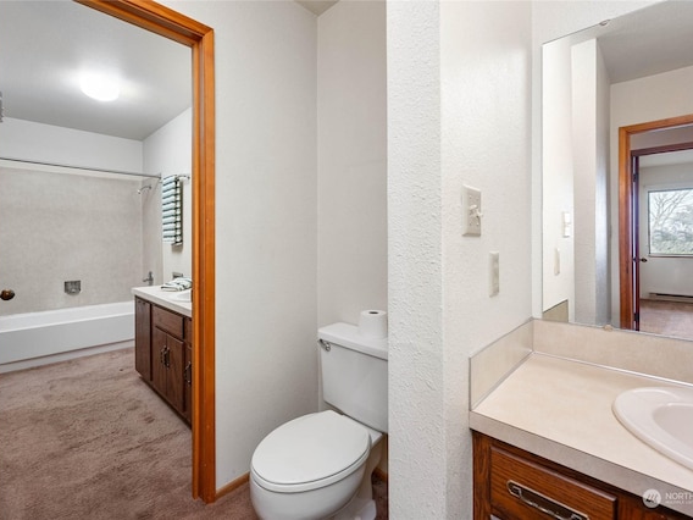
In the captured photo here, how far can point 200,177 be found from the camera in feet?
4.78

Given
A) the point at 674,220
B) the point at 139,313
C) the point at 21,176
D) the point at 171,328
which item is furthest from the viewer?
the point at 21,176

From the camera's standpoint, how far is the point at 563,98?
47.1 inches

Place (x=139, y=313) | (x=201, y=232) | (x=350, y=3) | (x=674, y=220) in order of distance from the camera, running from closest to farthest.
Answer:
(x=674, y=220), (x=201, y=232), (x=350, y=3), (x=139, y=313)

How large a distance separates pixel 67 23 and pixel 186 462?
8.48 feet

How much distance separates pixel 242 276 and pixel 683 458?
150cm

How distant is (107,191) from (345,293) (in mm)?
3744

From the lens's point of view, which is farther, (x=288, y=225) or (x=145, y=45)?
(x=145, y=45)

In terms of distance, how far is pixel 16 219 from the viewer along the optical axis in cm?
344

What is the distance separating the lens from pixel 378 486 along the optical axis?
163 centimetres

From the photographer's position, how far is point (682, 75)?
1.03 m

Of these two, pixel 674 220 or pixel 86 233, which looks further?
pixel 86 233

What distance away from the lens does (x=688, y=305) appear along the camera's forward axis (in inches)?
40.9

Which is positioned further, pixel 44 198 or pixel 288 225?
pixel 44 198

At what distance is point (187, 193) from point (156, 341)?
149cm

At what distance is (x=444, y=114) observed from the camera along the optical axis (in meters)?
0.70

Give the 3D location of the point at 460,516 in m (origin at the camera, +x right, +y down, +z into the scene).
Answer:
(0.26, 0.58, 0.77)

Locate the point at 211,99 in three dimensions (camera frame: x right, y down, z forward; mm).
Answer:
(-579, -690, 1441)

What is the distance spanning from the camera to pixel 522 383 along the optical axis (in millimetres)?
963

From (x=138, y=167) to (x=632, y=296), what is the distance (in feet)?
15.8

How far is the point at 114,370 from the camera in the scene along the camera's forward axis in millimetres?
3090

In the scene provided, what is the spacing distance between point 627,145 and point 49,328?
4.44m

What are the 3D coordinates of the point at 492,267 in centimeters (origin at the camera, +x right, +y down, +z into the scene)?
(40, 2, 92)
